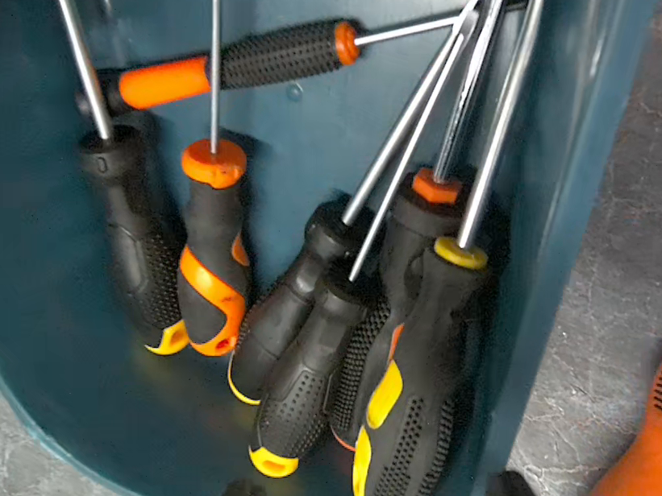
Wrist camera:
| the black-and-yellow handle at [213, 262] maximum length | 0.071 m. |
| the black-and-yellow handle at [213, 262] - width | 0.020 m. |
